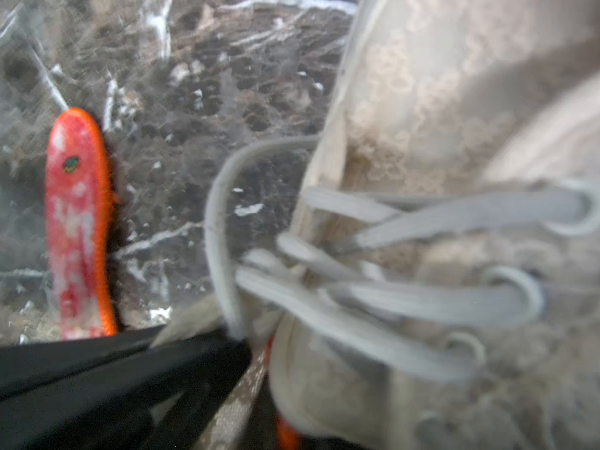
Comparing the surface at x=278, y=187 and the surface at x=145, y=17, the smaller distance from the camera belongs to the surface at x=278, y=187.
